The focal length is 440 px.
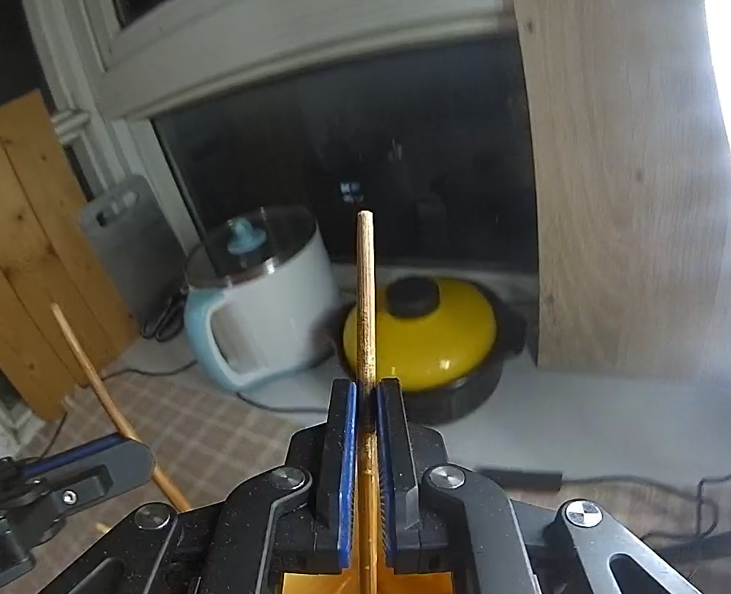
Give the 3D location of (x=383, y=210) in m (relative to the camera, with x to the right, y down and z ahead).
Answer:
(0.024, -0.111, 0.563)

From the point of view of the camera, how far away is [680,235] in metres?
0.292

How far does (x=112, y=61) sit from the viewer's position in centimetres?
51.6

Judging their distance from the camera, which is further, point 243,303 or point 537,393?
point 243,303

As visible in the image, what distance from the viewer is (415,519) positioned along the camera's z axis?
7.2 cm

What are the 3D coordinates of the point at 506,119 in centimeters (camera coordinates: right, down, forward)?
(14.8, -18.5, 41.8)

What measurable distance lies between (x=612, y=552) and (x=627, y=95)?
1.060 feet

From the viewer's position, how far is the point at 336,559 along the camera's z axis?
0.066 meters

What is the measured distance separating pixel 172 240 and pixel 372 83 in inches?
18.47

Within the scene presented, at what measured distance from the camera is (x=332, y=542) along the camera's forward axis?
2.64 inches

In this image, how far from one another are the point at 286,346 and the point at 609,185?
0.365m

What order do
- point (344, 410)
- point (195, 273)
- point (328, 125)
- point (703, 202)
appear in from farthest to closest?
point (328, 125), point (195, 273), point (703, 202), point (344, 410)

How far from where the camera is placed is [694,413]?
12.63 inches

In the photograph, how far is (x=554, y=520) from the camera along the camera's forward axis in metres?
0.068

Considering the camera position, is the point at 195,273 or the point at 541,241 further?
the point at 195,273

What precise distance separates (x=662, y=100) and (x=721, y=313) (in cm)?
19.7

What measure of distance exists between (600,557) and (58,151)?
73.3 cm

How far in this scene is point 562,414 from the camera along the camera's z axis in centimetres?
37.7

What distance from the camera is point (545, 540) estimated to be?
0.065 meters

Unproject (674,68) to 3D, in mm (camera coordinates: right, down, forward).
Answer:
(228, -165, 231)

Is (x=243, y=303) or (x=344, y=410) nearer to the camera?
(x=344, y=410)

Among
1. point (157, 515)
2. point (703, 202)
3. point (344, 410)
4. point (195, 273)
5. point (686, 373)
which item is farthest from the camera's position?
point (195, 273)

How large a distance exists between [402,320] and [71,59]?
656 mm
